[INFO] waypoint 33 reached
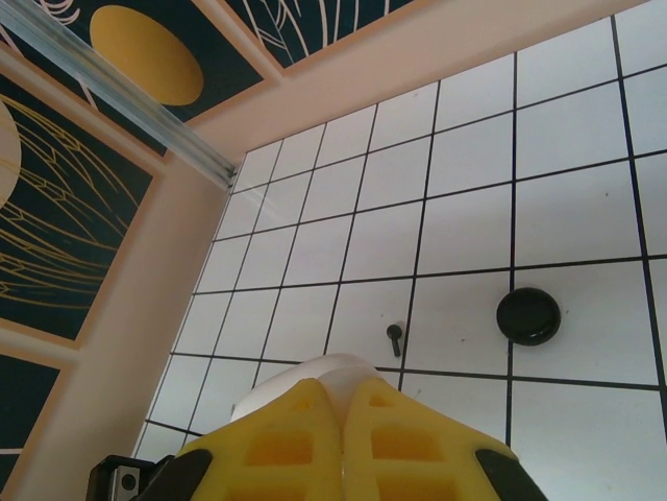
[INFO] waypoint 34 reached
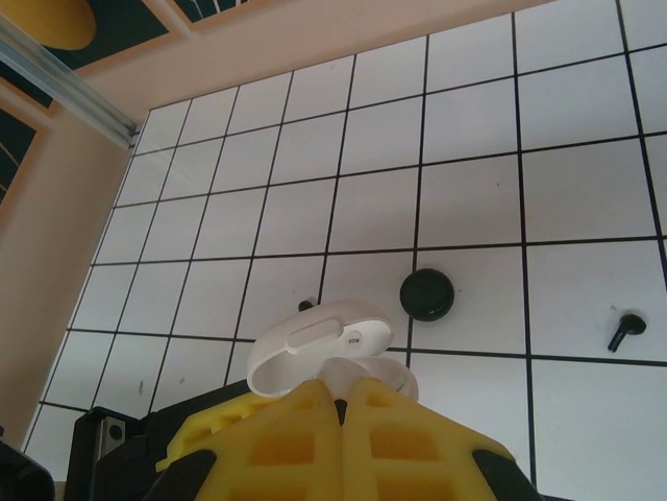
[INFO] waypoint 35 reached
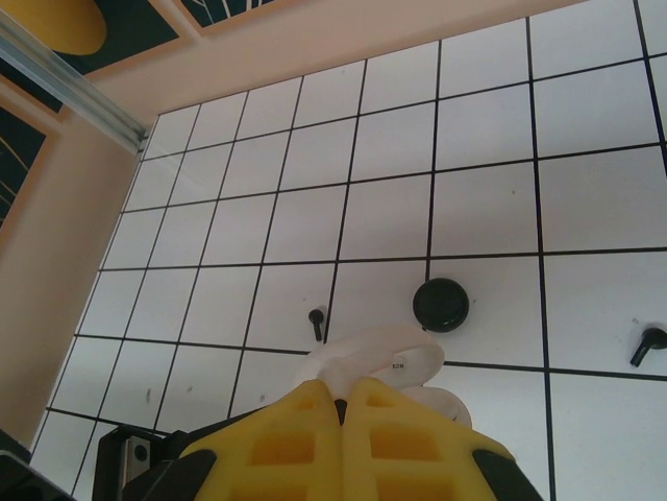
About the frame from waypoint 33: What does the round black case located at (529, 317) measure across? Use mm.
49 millimetres

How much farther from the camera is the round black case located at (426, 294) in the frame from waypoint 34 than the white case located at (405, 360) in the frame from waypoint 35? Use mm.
247 millimetres

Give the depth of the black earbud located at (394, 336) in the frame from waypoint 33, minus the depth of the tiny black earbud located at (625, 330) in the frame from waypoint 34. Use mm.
107 millimetres

